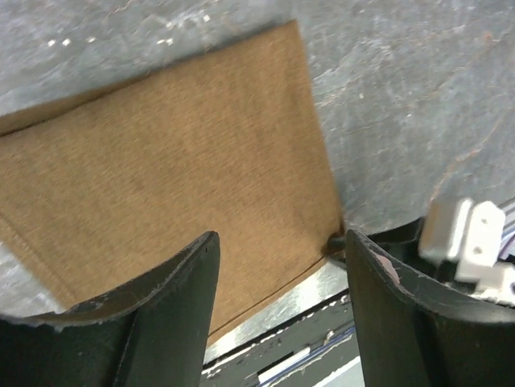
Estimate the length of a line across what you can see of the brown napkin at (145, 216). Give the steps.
Physical size ~ 25.2 cm
Endpoints: (20, 257), (326, 157)
Apparent size = sqrt((326 - 20)**2 + (257 - 157)**2) = 322 px
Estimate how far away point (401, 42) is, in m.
0.347
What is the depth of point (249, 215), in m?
0.311
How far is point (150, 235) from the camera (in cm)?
26.7
